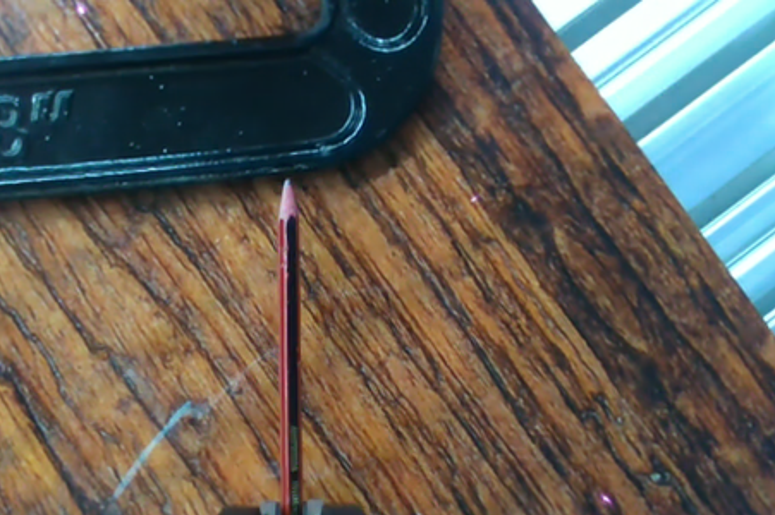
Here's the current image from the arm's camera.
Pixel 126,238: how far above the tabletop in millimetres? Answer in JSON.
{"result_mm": 0}

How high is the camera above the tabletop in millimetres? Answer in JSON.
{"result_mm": 273}

